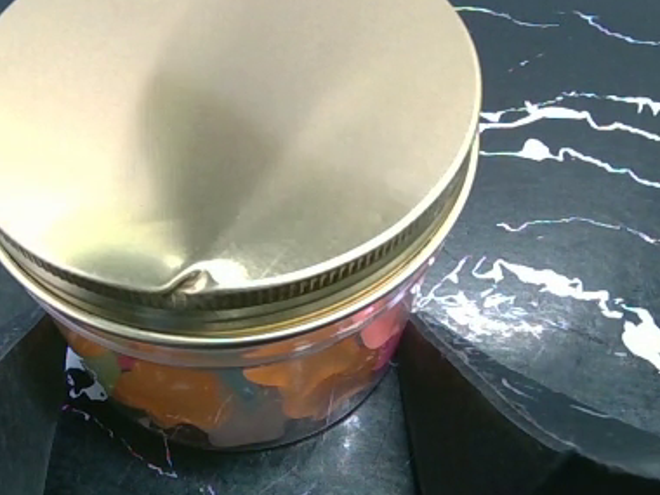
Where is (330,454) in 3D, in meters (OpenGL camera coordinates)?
(0.000, -0.043, -0.144)

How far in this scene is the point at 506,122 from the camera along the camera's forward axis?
193 millimetres

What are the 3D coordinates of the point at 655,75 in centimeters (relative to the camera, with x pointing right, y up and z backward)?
(9.2, 4.9, -20.4)

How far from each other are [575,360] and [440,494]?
5.3cm

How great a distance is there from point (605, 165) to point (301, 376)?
11.6 cm

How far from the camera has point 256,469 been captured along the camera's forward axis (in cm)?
14.1

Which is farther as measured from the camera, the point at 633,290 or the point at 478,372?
the point at 633,290

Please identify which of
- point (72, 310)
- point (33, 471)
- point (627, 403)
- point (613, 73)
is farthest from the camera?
point (613, 73)

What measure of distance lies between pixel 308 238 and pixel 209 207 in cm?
1.4

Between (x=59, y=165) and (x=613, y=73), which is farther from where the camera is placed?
(x=613, y=73)

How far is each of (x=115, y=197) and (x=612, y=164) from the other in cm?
14.2

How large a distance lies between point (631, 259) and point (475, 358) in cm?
7.5

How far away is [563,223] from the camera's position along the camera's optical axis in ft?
0.58

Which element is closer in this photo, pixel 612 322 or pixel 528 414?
pixel 528 414

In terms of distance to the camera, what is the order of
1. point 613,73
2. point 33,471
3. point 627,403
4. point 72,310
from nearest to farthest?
point 72,310
point 33,471
point 627,403
point 613,73

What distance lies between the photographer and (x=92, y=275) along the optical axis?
84 millimetres

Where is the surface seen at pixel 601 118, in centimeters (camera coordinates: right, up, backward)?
(7.4, 3.5, -19.5)

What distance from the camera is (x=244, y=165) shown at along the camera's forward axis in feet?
0.31

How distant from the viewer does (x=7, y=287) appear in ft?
0.52

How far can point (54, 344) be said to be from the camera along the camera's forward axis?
12.9 cm

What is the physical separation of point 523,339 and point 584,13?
4.56 inches

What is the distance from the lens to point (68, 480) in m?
0.14

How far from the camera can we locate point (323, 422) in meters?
0.14
